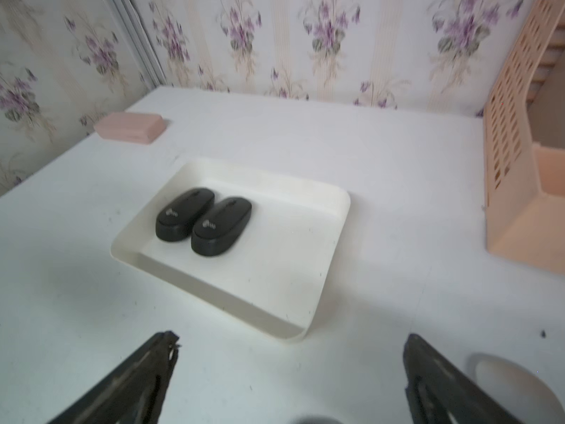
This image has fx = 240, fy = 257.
which one's farther from the fingertips, the black mouse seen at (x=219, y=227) or the tray seen at (x=263, y=281)?
1. the tray
2. the black mouse
2.
The storage box seen at (x=536, y=190) doesn't move. Which way, right or left, does the tray seen at (x=263, y=281) need to travel in the image to reach it?
1. left
2. right
2.
To end up at the black mouse, does the storage box seen at (x=536, y=190) have to move farther from the camera or closer to it?
1. closer
2. farther
2.
Within the camera frame, is the storage box seen at (x=536, y=190) situated up or down from the tray seen at (x=263, y=281)?
1. up
2. down
1.
